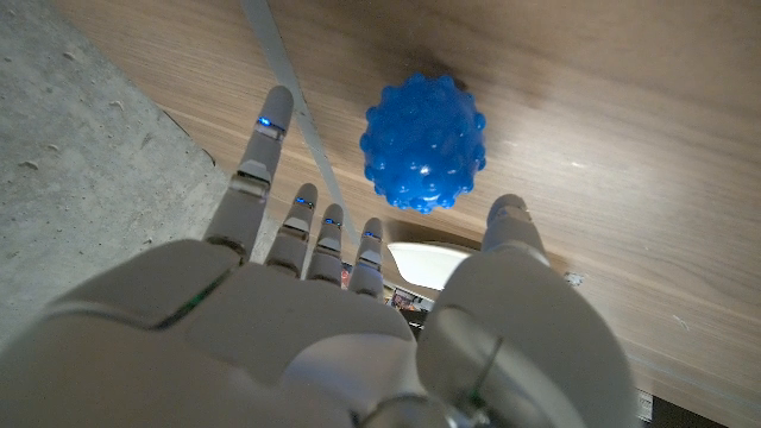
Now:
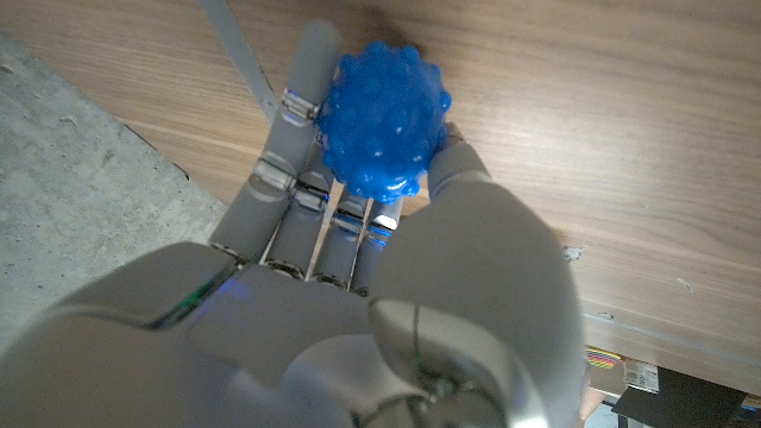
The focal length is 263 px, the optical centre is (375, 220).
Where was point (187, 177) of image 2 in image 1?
[213, 163]
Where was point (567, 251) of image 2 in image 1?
[569, 277]
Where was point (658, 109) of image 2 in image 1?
[660, 169]
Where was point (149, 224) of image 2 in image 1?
[176, 203]
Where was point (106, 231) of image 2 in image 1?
[139, 207]
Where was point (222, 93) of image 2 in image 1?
[260, 99]
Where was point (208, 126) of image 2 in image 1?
[242, 123]
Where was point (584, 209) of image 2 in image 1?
[587, 243]
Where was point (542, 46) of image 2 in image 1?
[558, 104]
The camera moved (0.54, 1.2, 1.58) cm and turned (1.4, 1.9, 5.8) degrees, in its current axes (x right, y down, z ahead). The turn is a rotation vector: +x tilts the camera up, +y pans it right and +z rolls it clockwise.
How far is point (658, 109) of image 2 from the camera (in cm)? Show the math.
In image 1: (660, 169)
Lens distortion: small, but non-square pixels can throw off triangulation
Estimated depth ≈ 11.7 cm
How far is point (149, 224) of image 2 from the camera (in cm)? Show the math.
In image 1: (176, 203)
Lens distortion: small
Without the rotation = (176, 203) rotated by (-1.4, -1.9, -5.8) degrees = (162, 230)
Parallax in x = 162 - 149 = 13 px
Pixels from centre = 162 - 375 = -213 px
Depth = (focal length × move right - pixels from centre × move ahead) / parallax = (263 × 0.54 - (-213) × 1.58) / 13 = (142.02 - (-336.54)) / 13 = 478.56 / 13 = 36.8 cm
